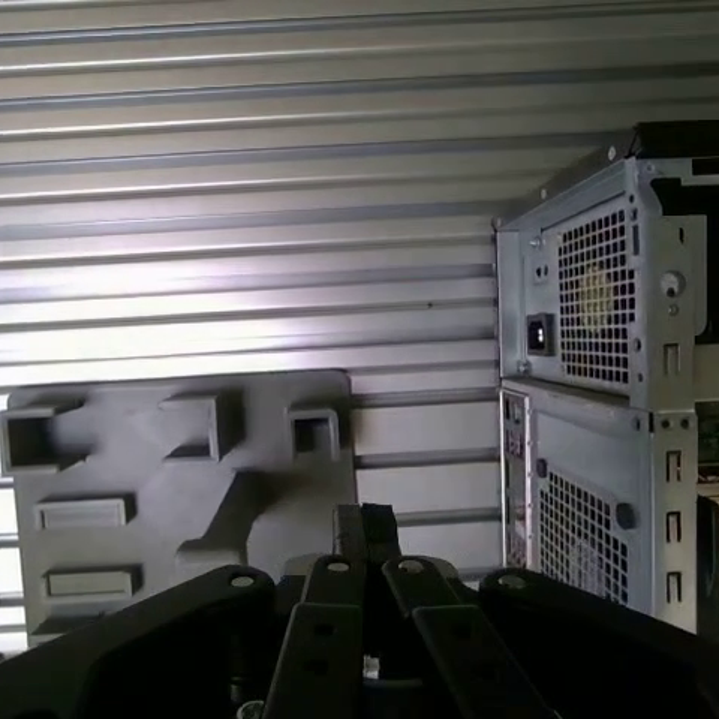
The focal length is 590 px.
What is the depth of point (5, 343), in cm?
37.8
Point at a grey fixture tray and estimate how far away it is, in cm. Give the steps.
Pixel: (153, 486)
Edge pixels: (18, 515), (354, 493)
Apparent size = sqrt((354 - 18)^2 + (515 - 493)^2) = 337 px
True size: about 21.5 cm
Distance from the camera = focal length * true size / apparent size = 590 * 21.5 / 337 = 37.6 cm
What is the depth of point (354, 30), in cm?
36.4
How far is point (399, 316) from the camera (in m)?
0.376
